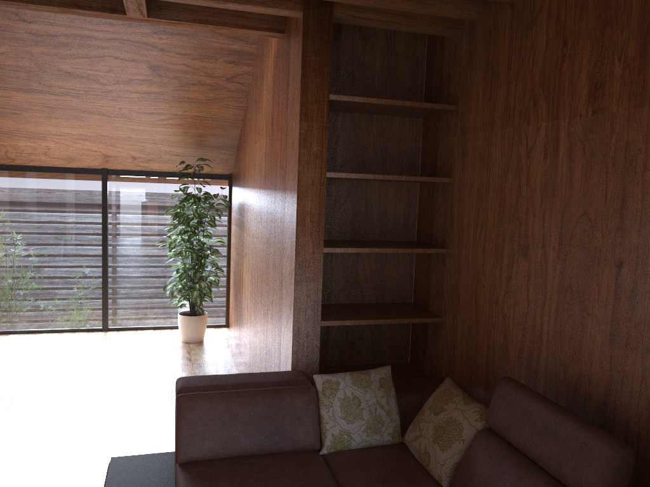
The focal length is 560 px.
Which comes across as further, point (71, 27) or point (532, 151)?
point (71, 27)

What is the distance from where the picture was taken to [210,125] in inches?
191

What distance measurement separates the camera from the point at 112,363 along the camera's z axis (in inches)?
177

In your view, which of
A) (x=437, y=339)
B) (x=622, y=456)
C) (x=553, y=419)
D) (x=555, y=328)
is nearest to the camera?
(x=622, y=456)

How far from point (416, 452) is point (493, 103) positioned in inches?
63.3

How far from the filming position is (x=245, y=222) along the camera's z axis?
457 cm

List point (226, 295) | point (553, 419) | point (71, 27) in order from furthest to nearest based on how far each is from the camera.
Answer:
point (226, 295)
point (71, 27)
point (553, 419)

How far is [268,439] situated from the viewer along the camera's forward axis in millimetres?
2414

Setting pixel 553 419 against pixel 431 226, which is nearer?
pixel 553 419

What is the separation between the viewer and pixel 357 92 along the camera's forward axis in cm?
322

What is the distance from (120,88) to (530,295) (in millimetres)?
3461

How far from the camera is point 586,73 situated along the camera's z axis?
80.1 inches

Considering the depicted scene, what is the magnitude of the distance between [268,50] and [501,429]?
2.65m

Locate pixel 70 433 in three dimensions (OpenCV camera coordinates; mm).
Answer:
(-1517, 1073, 3233)

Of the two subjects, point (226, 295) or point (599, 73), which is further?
point (226, 295)

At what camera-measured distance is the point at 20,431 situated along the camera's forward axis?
3.23 m

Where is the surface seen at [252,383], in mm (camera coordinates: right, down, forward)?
(-371, 628, 2573)

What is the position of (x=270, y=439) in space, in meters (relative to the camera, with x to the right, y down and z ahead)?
(-0.27, 0.83, 2.42)

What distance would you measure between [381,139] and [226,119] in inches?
78.2

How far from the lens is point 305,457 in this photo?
2.40m

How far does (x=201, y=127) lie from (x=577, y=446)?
13.2 feet

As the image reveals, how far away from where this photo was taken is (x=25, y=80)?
4131 millimetres

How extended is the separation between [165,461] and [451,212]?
187 centimetres
